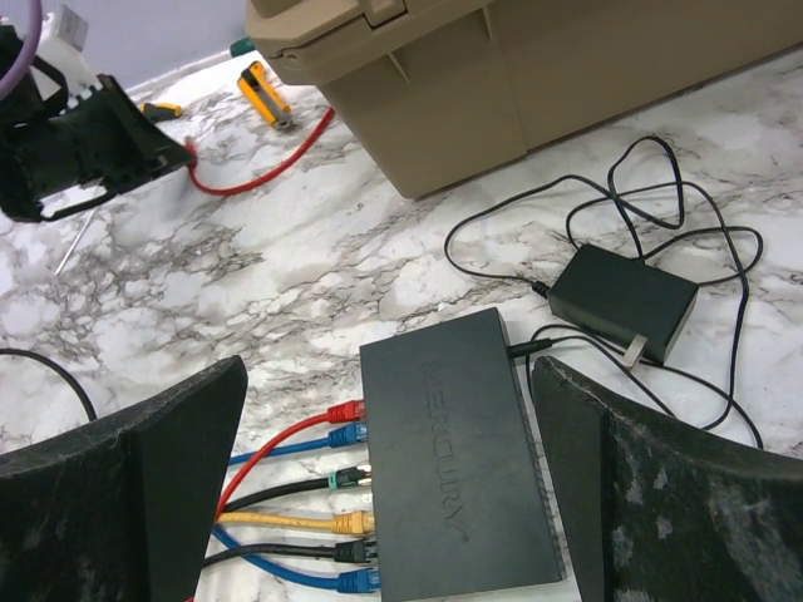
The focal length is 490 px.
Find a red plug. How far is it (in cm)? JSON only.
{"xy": [353, 410], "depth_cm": 33.7}
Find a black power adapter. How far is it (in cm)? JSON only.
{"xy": [629, 301], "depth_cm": 28.1}
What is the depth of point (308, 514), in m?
0.337
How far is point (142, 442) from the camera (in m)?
0.091
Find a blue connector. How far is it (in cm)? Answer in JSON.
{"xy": [355, 582], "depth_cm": 29.0}
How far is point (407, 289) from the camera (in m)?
0.382
